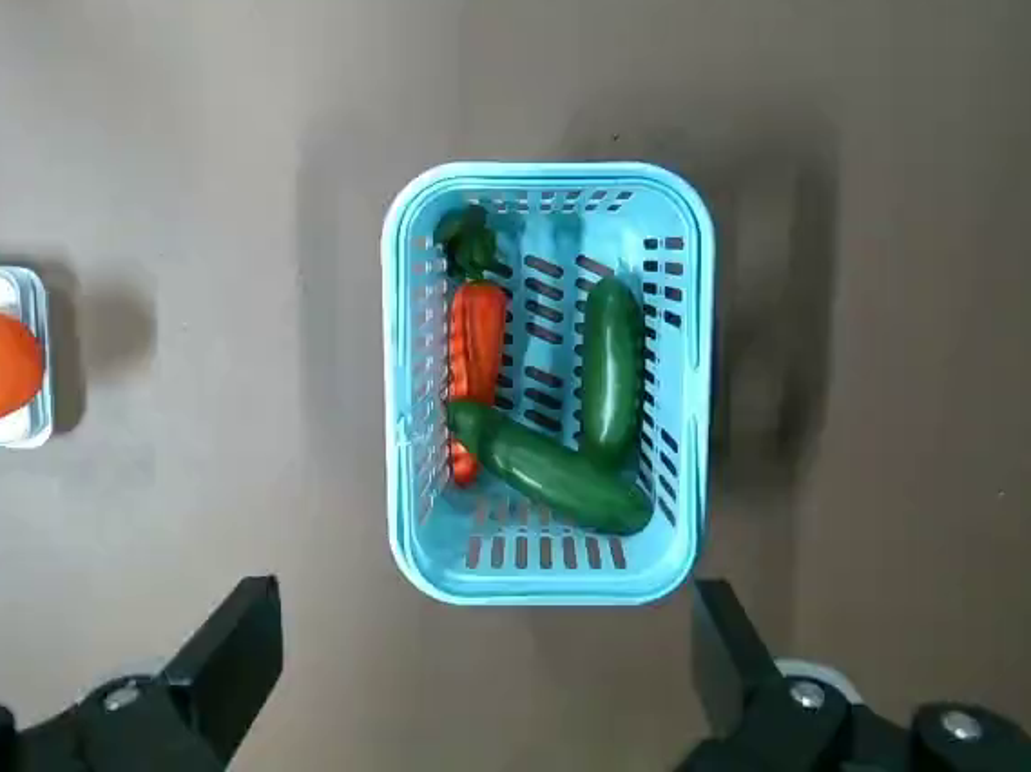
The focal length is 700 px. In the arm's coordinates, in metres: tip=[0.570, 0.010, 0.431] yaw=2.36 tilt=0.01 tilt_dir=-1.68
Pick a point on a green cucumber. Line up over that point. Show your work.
Green cucumber: pixel (553, 473)
Where the gripper would land: (524, 351)
Gap right in the picture ≈ 0.021 m
Gap up in the picture ≈ -0.079 m
Picture right, in the arm's axes = (cos(yaw), sin(yaw)) = (cos(2.36), sin(2.36)) = (-0.710, 0.704)
Picture up, in the arm's axes = (-sin(yaw), cos(yaw)) = (-0.704, -0.710)
Move = gap right × picture right + gap up × picture up = 0.021 × (-0.710, 0.704) + (-0.079) × (-0.704, -0.710) = (0.041, 0.071) m
New position = tip + move = (0.570, 0.010) + (0.041, 0.071) = (0.611, 0.081) m
Distance to move = √(0.041² + 0.071²) = 0.082 m
Lined up already (within 0.02 m)? 0.082 ≥ 0.02, so no
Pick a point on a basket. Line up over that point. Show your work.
Basket: pixel (573, 223)
Where the gripper would land: (524, 351)
Gap right in the picture ≈ 0.040 m
Gap up in the picture ≈ 0.103 m
Picture right, in the arm's axes = (cos(yaw), sin(yaw)) = (cos(2.36), sin(2.36)) = (-0.710, 0.704)
Picture up, in the arm's axes = (-sin(yaw), cos(yaw)) = (-0.704, -0.710)
Move = gap right × picture right + gap up × picture up = 0.040 × (-0.710, 0.704) + 0.103 × (-0.704, -0.710) = (-0.101, -0.045) m
New position = tip + move = (0.570, 0.010) + (-0.101, -0.045) = (0.469, -0.035) m
Distance to move = √((-0.101)² + (-0.045)²) = 0.111 m
Lined up already (within 0.02 m)? 0.111 ≥ 0.02, so no
